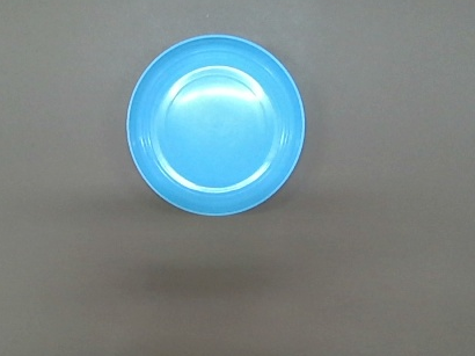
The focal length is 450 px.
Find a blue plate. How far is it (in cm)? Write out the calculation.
Position in the image: (216, 116)
Endpoints: (216, 35), (216, 215)
Apparent size = 215 - 35 = 180 px
True size: about 19.8 cm
Depth = focal length * true size / apparent size = 450 * 19.8 / 180 = 49.5 cm
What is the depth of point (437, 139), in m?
0.52
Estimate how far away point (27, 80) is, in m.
0.52
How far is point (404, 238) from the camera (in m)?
0.54
